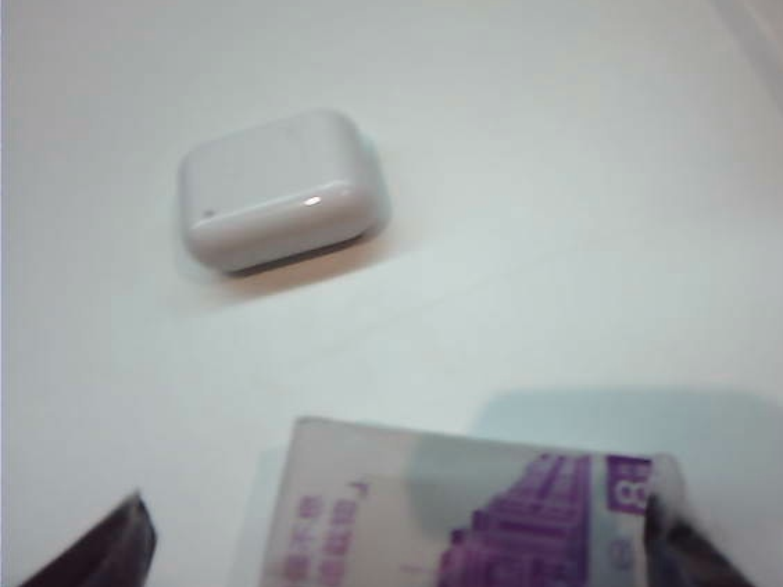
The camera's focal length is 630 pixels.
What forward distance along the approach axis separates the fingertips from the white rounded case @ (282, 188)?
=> Roughly 100 mm.
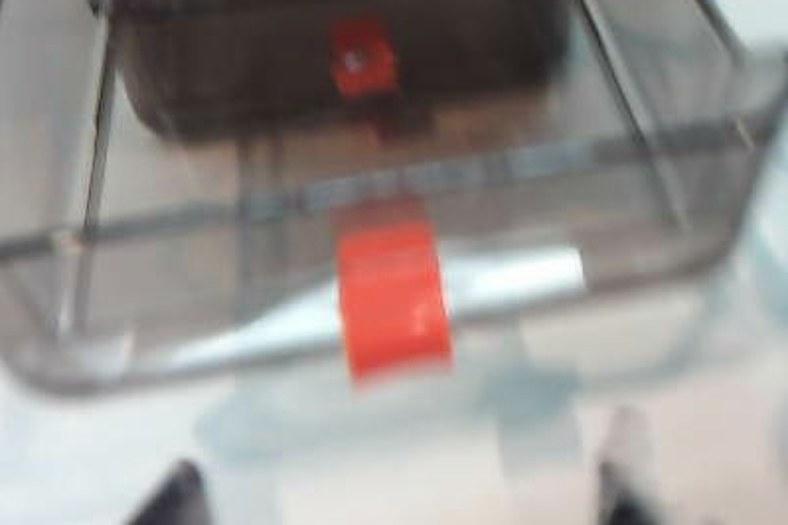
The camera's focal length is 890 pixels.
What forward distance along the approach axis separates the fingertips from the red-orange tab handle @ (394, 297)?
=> Roughly 35 mm.
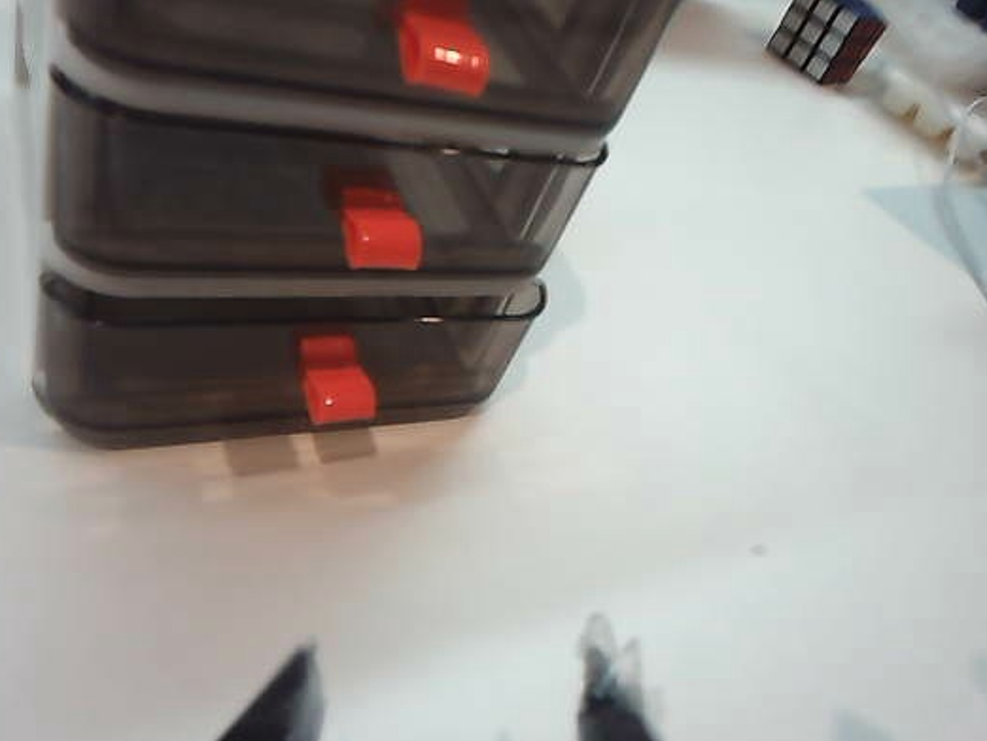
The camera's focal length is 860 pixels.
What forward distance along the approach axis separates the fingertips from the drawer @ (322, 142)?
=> Roughly 125 mm.
